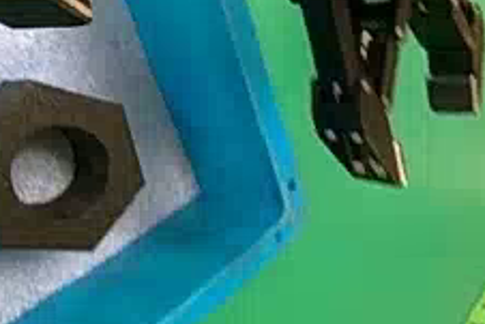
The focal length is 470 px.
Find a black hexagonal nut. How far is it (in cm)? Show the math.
Location: (26, 108)
Edge pixels: (39, 84), (39, 247)
Size in the image = 247 − 84 = 163 px
Physical size ≈ 8.5 cm
Depth = focal length × physical size / size in the image = 470 × 8.5 / 163 = 24.5 cm
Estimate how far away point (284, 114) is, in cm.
44.1
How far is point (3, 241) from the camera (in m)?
0.232
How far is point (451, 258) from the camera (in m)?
0.750
